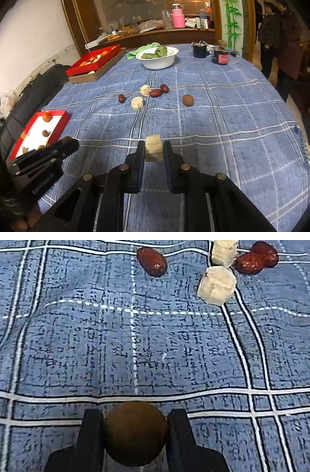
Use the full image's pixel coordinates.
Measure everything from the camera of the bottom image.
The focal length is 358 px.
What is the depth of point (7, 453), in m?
0.171
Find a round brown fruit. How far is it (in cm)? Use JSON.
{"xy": [136, 434], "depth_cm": 10.9}
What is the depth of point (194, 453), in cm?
9.5
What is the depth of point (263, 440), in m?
0.188
